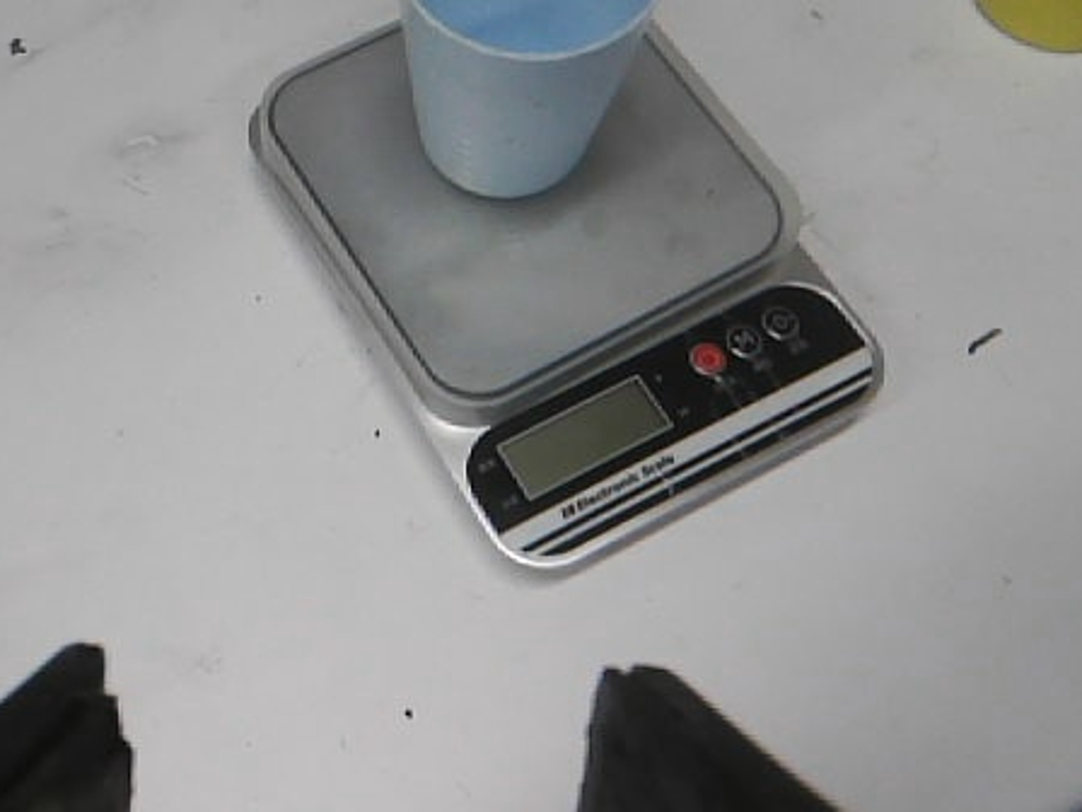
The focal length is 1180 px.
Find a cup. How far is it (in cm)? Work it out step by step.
Pixel: (522, 32)
Opposite edges: (409, 70), (626, 70)
Apparent size = 626 − 409 = 217 px
Real size ≈ 6.2 cm
Distance from the camera = focal length × real size / apparent size = 1180 × 6.2 / 217 = 33.7 cm
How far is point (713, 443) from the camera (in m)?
0.380
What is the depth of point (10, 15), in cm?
47.0
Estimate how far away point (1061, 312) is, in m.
0.420
